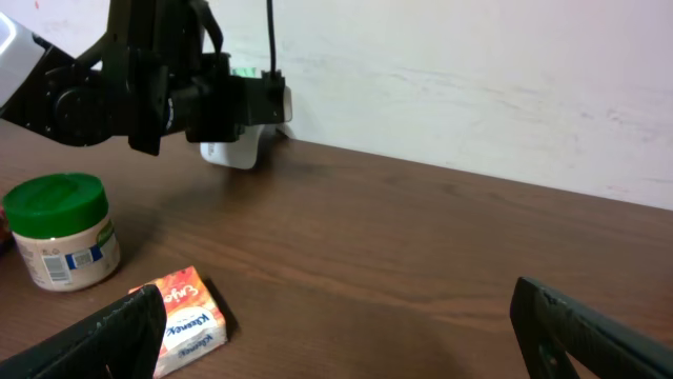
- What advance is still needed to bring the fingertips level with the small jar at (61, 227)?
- 144 mm
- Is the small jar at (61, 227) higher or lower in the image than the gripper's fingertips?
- higher
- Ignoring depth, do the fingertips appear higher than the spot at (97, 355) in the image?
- yes
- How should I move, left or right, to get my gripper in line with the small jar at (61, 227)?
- left
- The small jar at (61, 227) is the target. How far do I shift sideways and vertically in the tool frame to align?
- left: 204 mm / down: 60 mm
